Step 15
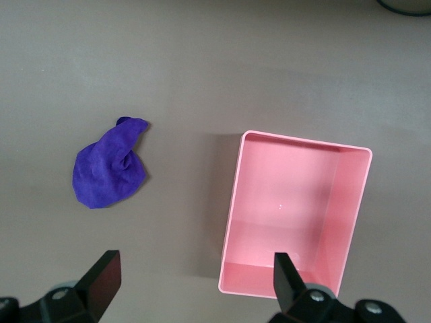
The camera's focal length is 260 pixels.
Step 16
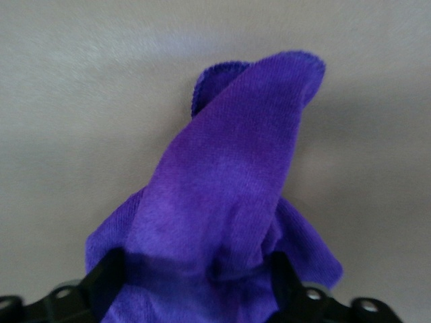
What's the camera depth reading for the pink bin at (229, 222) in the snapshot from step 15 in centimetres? about 51.5cm
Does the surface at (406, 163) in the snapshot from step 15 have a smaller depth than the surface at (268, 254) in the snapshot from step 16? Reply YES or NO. NO
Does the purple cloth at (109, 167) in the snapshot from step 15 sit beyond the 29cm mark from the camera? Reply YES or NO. YES
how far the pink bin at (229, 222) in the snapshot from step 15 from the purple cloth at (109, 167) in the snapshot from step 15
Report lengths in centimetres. about 26.6cm
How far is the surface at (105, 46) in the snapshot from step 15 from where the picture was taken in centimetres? about 52.3cm
